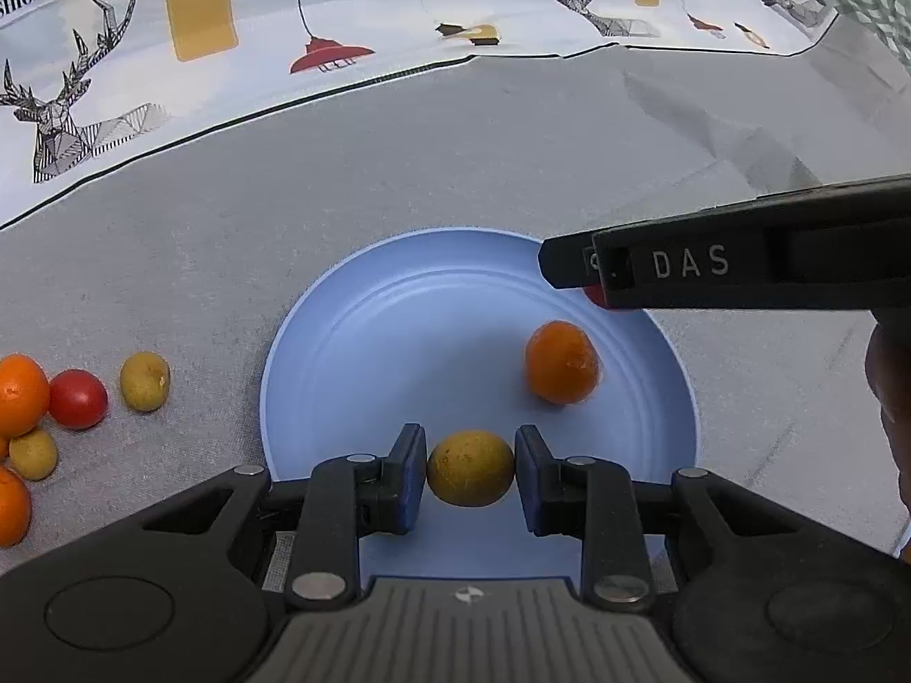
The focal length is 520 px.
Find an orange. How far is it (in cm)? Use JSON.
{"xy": [561, 362], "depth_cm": 22.9}
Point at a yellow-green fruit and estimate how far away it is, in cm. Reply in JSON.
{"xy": [470, 467], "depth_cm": 13.6}
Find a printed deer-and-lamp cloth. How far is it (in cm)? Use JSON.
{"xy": [279, 10], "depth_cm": 41.0}
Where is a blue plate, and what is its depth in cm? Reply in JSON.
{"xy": [376, 334], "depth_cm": 25.0}
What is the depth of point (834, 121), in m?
0.59
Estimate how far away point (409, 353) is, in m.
0.25
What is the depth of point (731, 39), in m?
0.69
